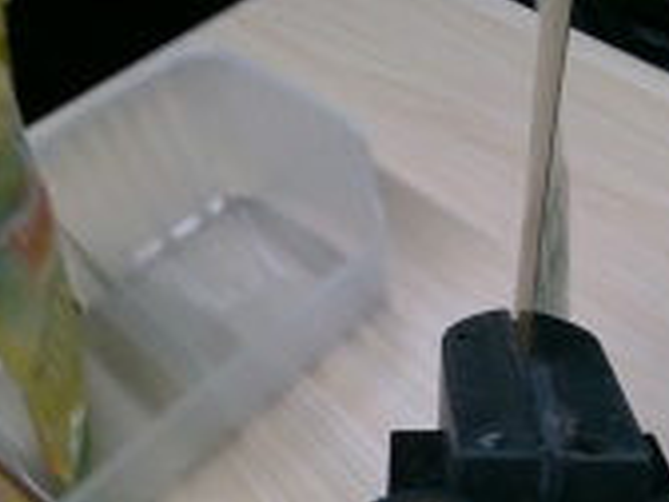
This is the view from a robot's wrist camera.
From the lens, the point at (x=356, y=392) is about 40.3 cm away.
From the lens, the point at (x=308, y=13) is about 62.6 cm away.
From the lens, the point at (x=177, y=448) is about 37.0 cm away.
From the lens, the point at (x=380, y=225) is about 39.9 cm away.
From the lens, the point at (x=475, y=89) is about 53.5 cm away.
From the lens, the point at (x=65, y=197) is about 44.5 cm away.
